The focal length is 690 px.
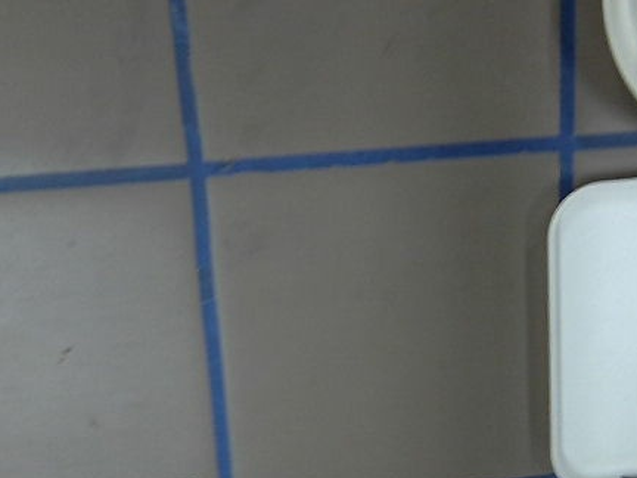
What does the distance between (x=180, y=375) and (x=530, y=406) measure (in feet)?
0.793

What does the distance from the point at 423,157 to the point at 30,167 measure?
0.799ft

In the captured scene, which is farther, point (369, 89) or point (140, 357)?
point (140, 357)

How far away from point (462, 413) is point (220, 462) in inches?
6.71

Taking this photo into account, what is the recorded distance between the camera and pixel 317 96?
42.6 cm

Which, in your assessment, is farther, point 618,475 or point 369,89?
point 618,475

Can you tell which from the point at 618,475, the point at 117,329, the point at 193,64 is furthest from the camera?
the point at 618,475

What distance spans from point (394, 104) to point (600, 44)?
0.135 meters

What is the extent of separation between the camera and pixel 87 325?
45.1 cm

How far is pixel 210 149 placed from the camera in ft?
1.415

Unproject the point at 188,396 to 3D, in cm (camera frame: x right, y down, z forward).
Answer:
(-8.7, 10.5, 46.4)

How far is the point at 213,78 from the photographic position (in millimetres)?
423

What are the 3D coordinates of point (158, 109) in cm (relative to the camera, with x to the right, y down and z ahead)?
(-9.7, -7.9, 42.5)

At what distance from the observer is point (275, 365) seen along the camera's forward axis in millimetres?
461

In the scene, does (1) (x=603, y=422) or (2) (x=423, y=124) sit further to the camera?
(1) (x=603, y=422)

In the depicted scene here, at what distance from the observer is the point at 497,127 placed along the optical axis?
43.3 centimetres

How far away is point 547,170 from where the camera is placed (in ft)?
1.443

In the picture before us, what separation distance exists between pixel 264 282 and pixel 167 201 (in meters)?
0.080

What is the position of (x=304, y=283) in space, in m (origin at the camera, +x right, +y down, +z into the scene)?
(-0.009, 0.030, 0.451)

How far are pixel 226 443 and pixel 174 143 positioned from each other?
0.670 feet

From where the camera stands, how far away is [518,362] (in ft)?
1.529

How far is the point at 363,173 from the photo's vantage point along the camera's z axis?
43.7 cm

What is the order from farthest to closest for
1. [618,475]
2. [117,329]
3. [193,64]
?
[618,475] > [117,329] > [193,64]
